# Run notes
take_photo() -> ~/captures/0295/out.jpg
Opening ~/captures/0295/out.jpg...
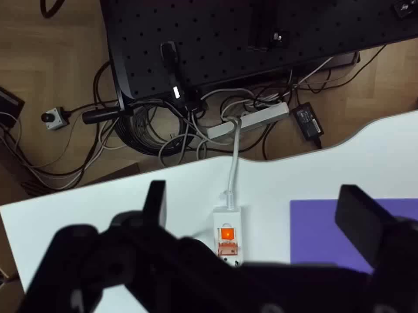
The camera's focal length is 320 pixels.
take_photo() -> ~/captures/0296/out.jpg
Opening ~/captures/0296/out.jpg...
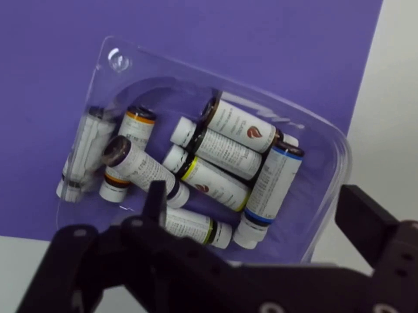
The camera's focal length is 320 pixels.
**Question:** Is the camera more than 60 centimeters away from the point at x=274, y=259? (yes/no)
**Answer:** no

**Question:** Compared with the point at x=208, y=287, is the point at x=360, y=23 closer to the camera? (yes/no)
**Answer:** no

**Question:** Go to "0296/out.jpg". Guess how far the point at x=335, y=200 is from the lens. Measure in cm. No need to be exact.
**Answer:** 28

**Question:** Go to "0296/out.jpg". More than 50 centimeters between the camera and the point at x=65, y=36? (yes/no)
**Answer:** no

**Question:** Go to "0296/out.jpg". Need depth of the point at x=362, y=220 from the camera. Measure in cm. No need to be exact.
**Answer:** 14

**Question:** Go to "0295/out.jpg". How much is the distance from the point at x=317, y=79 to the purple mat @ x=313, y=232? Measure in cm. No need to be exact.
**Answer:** 81

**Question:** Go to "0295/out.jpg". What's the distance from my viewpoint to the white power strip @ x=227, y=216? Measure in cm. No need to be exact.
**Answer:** 55

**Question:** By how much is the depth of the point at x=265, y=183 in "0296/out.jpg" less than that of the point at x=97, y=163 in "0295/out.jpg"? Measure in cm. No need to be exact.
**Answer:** 113

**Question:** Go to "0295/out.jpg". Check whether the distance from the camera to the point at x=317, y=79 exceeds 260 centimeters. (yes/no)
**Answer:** no

